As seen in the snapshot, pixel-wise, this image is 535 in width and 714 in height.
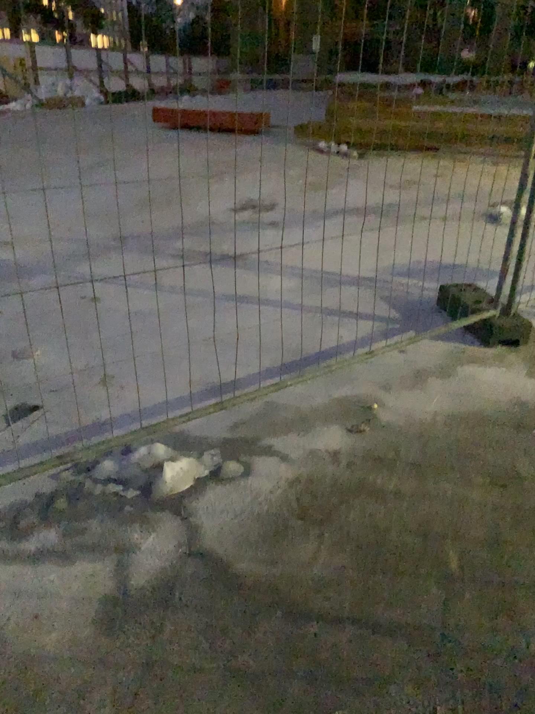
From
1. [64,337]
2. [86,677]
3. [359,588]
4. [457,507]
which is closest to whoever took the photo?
[86,677]

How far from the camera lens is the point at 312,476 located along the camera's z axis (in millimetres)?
2146

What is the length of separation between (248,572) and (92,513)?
22.6 inches

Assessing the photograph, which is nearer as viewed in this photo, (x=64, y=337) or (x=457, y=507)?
(x=457, y=507)

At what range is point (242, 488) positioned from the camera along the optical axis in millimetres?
2086

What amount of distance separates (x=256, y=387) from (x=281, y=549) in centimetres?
100

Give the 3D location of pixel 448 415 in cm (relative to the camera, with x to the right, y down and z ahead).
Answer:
(78, 28, 253)

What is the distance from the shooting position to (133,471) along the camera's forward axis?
85.0 inches

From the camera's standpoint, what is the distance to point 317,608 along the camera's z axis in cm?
164

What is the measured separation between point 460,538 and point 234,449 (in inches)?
34.4

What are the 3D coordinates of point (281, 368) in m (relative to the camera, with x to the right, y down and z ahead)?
(0.07, 0.09, 2.86)

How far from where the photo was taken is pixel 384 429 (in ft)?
7.96

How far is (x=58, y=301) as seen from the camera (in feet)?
8.09

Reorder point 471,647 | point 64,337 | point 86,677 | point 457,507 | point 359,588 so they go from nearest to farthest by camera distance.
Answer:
point 86,677
point 471,647
point 359,588
point 457,507
point 64,337

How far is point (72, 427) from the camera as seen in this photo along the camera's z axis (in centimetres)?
237

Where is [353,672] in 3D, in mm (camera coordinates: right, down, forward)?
(218, 804, 1475)

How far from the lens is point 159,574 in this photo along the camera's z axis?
1736 millimetres

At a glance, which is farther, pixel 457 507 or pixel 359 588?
pixel 457 507

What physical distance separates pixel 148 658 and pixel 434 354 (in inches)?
81.0

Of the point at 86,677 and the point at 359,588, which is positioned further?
the point at 359,588

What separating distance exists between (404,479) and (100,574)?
1.08 m

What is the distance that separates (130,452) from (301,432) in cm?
67

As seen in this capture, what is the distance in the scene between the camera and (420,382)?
2775 millimetres
